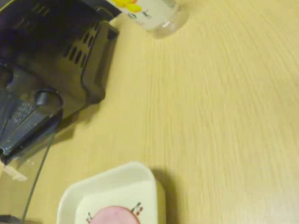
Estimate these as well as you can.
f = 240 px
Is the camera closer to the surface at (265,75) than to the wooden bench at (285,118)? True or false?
false
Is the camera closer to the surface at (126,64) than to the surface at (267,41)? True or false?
false
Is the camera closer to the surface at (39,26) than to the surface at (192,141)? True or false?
false
